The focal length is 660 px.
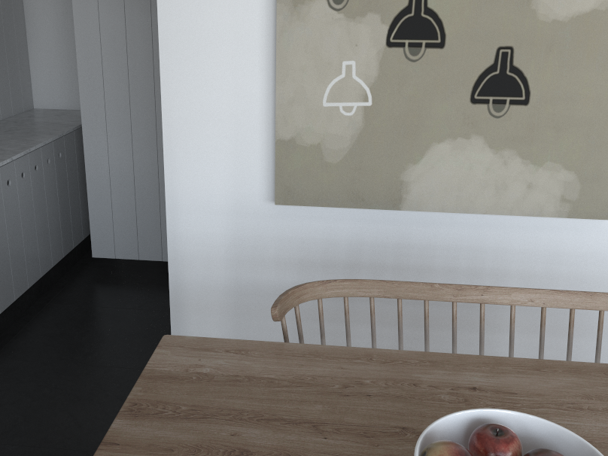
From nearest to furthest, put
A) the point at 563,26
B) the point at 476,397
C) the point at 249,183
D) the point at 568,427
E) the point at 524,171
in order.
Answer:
the point at 568,427
the point at 476,397
the point at 563,26
the point at 524,171
the point at 249,183

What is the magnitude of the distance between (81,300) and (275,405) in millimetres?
2711

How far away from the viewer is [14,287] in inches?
142

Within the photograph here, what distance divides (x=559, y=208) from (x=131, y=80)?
247cm

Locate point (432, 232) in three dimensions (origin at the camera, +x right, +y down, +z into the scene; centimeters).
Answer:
(52, 2, 270)

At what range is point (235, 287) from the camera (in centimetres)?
286

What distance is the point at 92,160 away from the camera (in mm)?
4001

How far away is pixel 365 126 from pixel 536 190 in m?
0.69

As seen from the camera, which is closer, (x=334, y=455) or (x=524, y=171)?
(x=334, y=455)

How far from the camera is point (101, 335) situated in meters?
3.52

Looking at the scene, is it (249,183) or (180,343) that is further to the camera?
(249,183)

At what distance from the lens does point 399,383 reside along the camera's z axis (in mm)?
1576

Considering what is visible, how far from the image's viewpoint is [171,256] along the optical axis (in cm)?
284

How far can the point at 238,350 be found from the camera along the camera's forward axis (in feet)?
5.57

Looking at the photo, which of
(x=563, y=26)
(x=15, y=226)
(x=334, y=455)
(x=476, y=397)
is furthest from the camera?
(x=15, y=226)

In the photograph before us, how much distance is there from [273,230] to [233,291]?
0.33 meters

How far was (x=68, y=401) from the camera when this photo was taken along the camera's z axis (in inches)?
117

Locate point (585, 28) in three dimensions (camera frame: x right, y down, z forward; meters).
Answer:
(0.99, -0.70, 2.33)

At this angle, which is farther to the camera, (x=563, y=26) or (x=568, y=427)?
(x=563, y=26)

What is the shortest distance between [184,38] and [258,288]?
1077 mm

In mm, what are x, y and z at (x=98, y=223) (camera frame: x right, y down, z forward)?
(-1288, -27, 4140)

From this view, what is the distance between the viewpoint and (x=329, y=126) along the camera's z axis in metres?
2.53

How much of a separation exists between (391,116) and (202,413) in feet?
4.70
